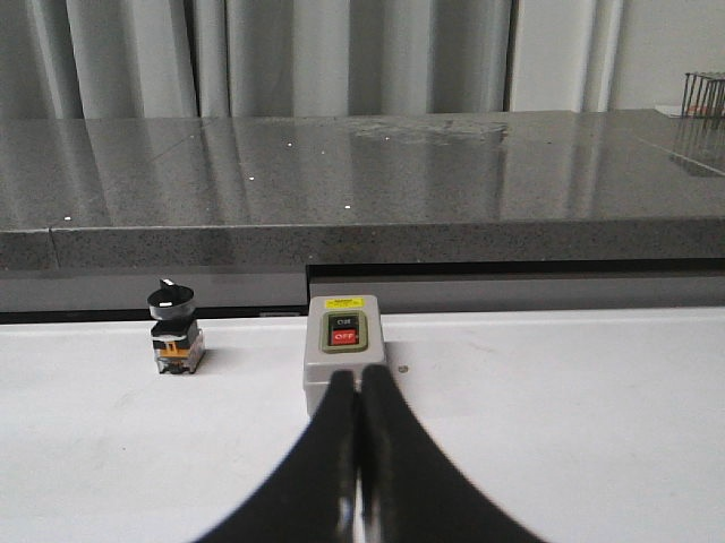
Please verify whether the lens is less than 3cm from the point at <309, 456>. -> no
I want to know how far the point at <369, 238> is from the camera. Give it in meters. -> 0.498m
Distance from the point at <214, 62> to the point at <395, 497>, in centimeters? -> 105.7cm
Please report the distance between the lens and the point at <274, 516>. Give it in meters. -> 0.064m
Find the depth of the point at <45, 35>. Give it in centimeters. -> 100.1cm
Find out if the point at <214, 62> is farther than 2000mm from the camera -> no
